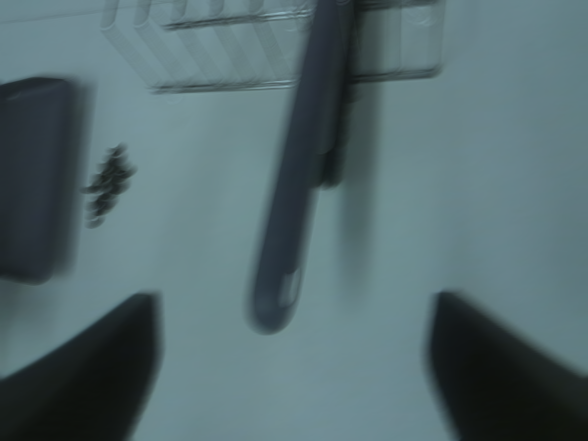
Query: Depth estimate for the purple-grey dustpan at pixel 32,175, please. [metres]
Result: 0.520
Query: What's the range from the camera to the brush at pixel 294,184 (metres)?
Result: 0.308
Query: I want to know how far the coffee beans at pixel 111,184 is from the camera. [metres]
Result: 0.494
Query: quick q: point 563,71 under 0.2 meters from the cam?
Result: no
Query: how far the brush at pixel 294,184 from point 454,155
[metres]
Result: 0.179
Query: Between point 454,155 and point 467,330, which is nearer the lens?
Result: point 467,330
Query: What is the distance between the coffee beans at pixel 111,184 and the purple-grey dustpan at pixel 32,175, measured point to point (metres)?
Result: 0.102
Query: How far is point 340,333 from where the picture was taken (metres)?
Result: 0.401
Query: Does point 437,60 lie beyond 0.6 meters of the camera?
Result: no
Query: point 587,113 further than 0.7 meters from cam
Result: no
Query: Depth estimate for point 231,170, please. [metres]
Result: 0.466
